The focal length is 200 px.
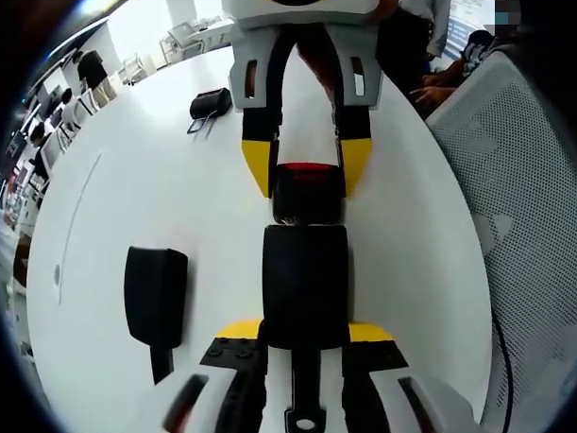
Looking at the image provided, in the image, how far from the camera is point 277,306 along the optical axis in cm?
9.6

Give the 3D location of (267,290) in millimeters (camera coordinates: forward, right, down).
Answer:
(101, -11, 39)

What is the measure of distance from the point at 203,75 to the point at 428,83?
0.78 m

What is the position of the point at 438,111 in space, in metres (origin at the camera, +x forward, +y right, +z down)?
(0.189, 0.202, -0.150)

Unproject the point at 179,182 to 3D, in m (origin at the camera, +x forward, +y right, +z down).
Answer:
(0.176, -0.108, -0.034)

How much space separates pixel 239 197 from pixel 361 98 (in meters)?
0.12

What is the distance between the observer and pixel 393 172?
0.17 metres

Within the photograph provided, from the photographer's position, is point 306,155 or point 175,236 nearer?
point 175,236

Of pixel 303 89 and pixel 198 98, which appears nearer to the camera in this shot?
pixel 198 98

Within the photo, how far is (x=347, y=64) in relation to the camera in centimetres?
9.8

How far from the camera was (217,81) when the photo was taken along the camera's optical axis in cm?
27.8

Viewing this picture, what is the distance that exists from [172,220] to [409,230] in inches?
7.95

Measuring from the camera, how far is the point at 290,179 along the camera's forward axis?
5.49 inches

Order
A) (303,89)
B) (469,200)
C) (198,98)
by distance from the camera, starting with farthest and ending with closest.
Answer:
1. (303,89)
2. (198,98)
3. (469,200)

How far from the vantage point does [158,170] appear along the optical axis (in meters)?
0.19

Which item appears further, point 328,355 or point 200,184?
point 200,184

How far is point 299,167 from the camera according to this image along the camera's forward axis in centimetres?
14.1

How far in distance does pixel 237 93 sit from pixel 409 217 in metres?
0.16

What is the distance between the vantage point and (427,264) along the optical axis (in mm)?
126

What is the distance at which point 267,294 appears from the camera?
3.93 inches

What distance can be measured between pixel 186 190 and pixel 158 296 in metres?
0.10

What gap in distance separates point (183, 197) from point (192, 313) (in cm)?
10.3

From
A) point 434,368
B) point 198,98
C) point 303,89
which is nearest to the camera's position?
point 434,368
